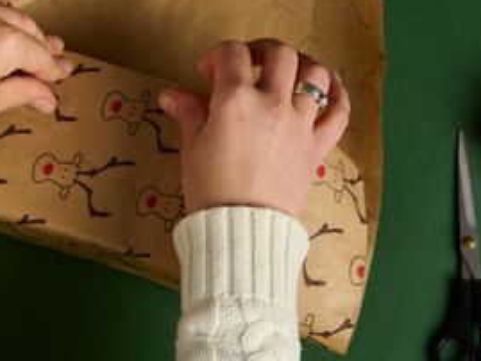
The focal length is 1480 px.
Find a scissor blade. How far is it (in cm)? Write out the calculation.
Location: (467, 215)
Edge pixels: (460, 129), (472, 277)
Apparent span = √((472 − 460)² + (277 − 129)²) = 148 px
True span ≈ 10.6 cm
Depth = focal length × true span ÷ apparent span = 1480 × 10.6 ÷ 148 = 106.0 cm
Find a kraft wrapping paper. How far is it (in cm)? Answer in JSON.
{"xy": [122, 120], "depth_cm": 103.9}
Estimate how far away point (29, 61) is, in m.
1.010
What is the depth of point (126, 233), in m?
1.015
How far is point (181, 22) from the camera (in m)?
1.098
